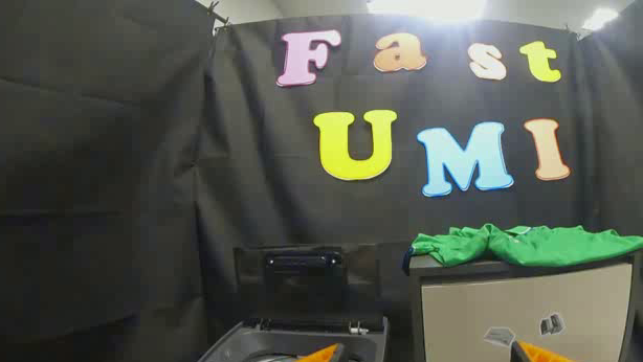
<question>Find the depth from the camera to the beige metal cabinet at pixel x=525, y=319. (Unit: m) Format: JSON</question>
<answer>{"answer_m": 0.405}</answer>
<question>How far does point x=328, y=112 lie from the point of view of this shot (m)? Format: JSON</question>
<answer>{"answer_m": 1.356}</answer>
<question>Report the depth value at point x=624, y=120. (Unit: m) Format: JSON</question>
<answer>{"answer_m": 0.929}</answer>
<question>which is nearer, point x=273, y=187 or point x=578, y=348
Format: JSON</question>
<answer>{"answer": "point x=578, y=348"}</answer>
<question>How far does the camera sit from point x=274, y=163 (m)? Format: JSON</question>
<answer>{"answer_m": 1.301}</answer>
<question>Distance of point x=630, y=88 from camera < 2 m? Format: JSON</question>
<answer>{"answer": true}</answer>
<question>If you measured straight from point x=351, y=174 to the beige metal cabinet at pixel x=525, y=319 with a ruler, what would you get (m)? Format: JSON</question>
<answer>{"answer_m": 0.946}</answer>
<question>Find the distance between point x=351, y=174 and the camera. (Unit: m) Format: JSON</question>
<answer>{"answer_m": 1.294}</answer>
